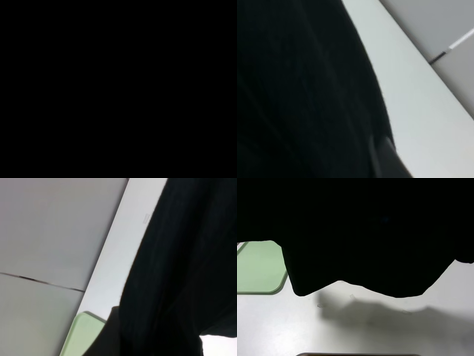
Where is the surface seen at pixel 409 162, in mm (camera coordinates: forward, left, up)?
(669, -86, -116)

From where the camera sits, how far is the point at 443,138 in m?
0.723

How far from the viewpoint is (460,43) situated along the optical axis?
78.8 centimetres

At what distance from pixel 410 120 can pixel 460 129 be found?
0.106m

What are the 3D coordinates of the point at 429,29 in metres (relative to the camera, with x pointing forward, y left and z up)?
(0.813, -0.146, 0.118)

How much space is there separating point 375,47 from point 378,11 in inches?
3.29

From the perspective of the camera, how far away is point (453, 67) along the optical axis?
803mm

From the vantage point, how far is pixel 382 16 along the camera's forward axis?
2.545 feet

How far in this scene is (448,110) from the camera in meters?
0.757

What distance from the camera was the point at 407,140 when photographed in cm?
68.4

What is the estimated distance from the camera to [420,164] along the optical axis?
2.221 feet

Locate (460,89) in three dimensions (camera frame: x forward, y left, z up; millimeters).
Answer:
(815, -205, 0)

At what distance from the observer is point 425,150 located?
69.4 centimetres

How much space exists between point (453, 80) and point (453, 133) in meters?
0.124

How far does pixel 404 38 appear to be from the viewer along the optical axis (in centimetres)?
77.8
